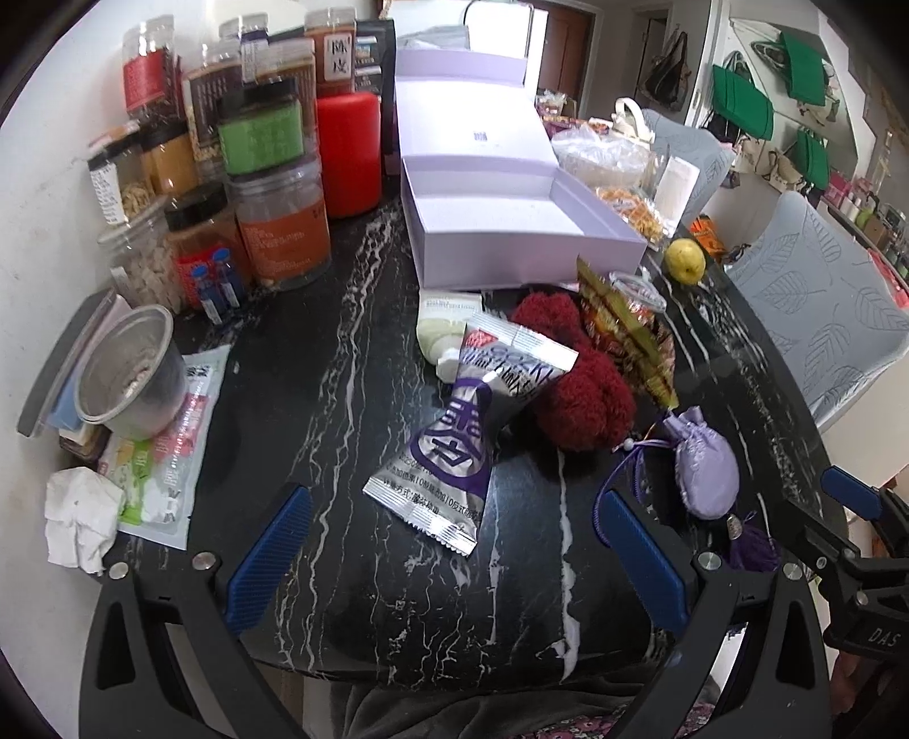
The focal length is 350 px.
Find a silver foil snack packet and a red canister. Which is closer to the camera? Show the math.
Silver foil snack packet: pixel (437, 481), depth ≈ 16.8 cm
Red canister: pixel (348, 119), depth ≈ 27.9 cm
Depths: 16.8 < 27.9
Closer: silver foil snack packet
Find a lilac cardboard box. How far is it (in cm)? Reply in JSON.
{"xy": [493, 214], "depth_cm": 39.3}
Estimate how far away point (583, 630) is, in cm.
14.0
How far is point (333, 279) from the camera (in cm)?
29.8
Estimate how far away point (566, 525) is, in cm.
17.8
